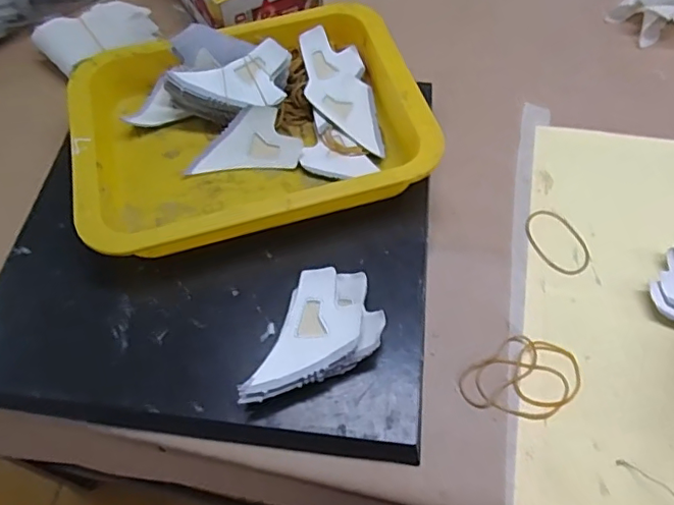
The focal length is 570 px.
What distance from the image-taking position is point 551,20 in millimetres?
545

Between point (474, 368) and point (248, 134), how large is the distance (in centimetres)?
23.7

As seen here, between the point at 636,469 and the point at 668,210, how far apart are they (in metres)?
0.195

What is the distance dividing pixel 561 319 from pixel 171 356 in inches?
10.34

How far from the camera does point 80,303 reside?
0.386 metres

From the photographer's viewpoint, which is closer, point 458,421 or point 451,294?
point 458,421

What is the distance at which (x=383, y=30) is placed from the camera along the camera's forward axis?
45.3 cm

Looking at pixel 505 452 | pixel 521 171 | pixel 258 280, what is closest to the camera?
pixel 505 452

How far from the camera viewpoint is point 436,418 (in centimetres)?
36.3

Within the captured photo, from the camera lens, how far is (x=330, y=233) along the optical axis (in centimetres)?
40.7

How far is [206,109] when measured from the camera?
442 millimetres

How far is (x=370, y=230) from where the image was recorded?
409mm

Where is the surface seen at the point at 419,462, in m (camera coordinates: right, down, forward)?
(0.051, 0.129, 0.350)

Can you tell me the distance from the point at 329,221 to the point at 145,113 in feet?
0.601

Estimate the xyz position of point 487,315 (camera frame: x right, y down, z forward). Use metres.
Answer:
(0.105, 0.043, 0.396)

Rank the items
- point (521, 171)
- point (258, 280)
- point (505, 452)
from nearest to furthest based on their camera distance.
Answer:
point (505, 452) → point (258, 280) → point (521, 171)

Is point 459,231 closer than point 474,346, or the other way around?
point 474,346

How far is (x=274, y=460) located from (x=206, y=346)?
8.3 cm

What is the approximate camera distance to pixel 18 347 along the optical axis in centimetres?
37.0

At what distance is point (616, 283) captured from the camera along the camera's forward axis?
40.1cm

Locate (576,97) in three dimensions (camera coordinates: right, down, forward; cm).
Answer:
(20.8, -13.5, 49.5)

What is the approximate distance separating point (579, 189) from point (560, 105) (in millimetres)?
92
